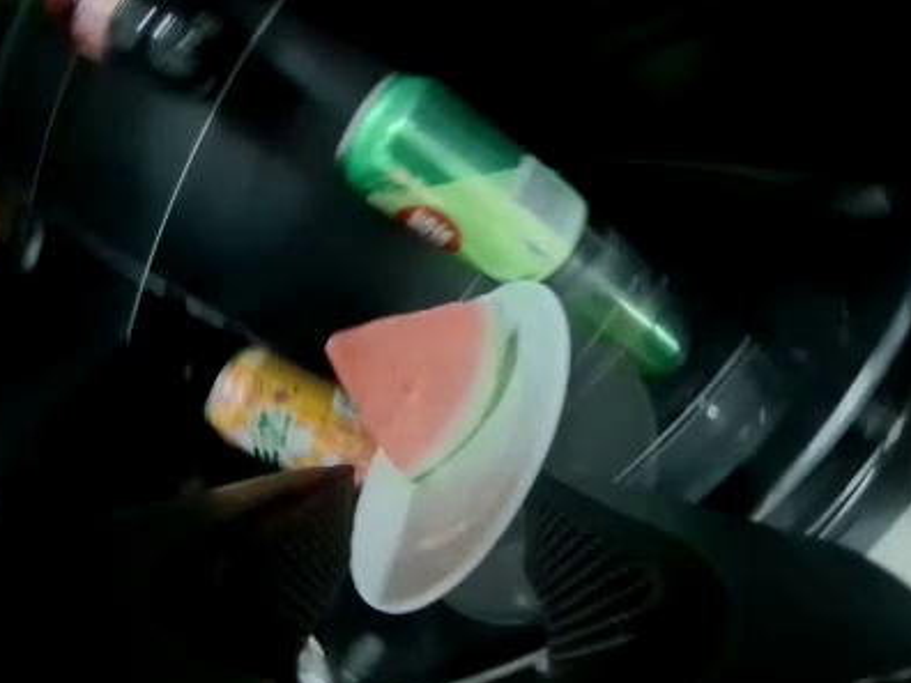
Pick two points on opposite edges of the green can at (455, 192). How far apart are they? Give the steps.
Physical span ~ 5.5 cm
Edge pixels: (422, 235), (501, 133)
Span in pixels = sqrt((501 - 422)**2 + (235 - 133)**2) = 129 px
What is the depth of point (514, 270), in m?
0.154
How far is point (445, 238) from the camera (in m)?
0.152
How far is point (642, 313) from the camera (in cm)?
16.8
